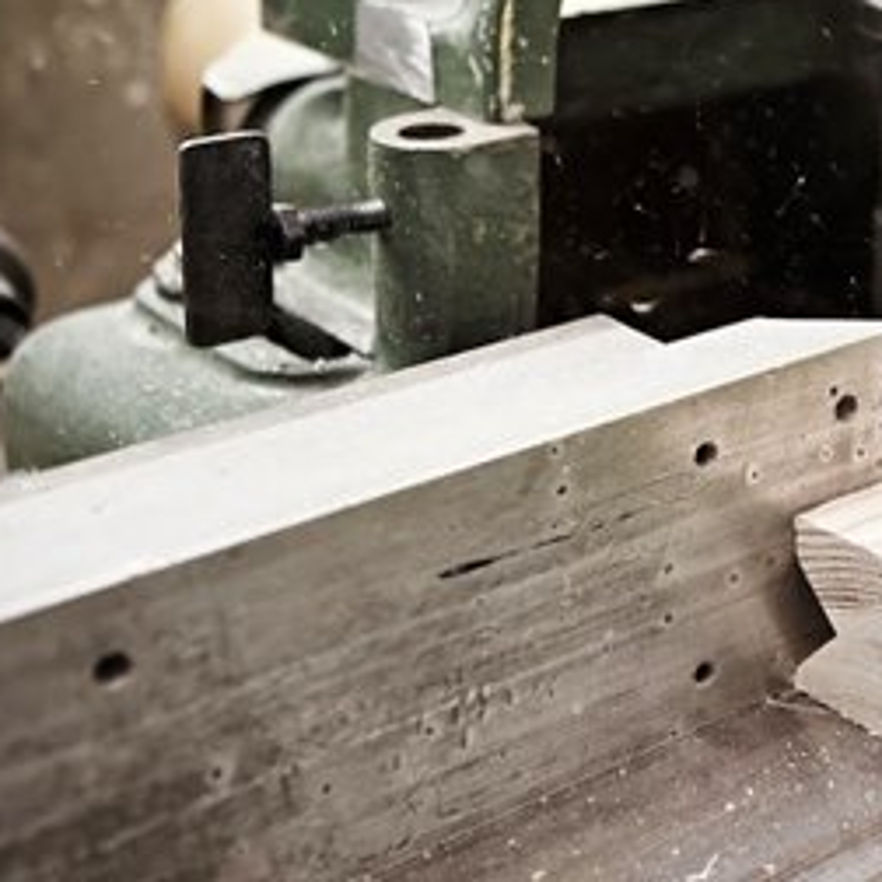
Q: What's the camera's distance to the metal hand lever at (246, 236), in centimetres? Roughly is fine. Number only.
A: 91
